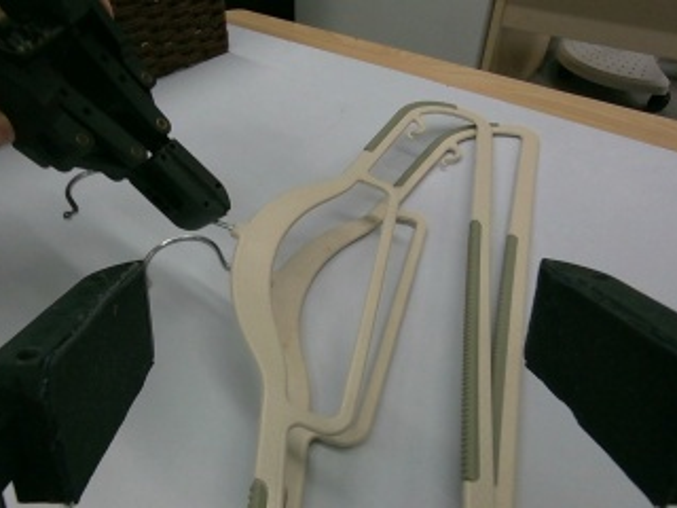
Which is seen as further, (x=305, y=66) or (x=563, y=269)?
(x=305, y=66)

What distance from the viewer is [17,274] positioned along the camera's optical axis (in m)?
0.26

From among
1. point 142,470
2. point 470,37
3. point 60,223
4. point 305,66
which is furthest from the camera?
point 470,37

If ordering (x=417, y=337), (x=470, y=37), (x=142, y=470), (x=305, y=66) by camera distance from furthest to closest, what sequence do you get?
(x=470, y=37)
(x=305, y=66)
(x=417, y=337)
(x=142, y=470)

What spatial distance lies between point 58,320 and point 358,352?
0.17 meters

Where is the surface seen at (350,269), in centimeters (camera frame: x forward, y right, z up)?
(26.1, 0.6, -0.9)

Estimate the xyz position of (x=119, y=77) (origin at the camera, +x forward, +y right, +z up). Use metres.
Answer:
(0.182, -0.091, 0.073)

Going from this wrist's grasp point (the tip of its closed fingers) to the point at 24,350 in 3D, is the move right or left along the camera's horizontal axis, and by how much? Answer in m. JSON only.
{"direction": "left", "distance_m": 0.042}

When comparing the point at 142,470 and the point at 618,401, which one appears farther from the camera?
the point at 142,470

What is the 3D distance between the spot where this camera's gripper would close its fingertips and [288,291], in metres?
0.14

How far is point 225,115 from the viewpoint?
39.0 cm

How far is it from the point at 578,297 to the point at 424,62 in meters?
0.49

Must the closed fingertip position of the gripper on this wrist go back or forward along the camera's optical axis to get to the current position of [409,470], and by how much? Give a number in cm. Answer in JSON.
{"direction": "forward", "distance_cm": 7.1}

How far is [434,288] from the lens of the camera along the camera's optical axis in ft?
0.83

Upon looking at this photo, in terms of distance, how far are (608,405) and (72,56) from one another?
205 mm

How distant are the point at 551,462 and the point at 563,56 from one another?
1.87 m

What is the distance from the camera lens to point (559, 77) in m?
1.78

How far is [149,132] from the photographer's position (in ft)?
0.64

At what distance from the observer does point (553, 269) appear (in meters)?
0.09

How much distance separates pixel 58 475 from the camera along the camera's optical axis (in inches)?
2.36

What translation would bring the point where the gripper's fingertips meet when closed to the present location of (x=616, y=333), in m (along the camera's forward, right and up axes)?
(-0.033, 0.047, -0.007)

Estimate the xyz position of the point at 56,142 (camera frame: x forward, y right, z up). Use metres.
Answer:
(0.166, -0.108, 0.043)

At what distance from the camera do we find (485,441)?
0.623 feet

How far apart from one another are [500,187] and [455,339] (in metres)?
0.14

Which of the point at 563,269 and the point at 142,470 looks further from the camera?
the point at 142,470

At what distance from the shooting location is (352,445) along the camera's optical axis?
7.41 inches
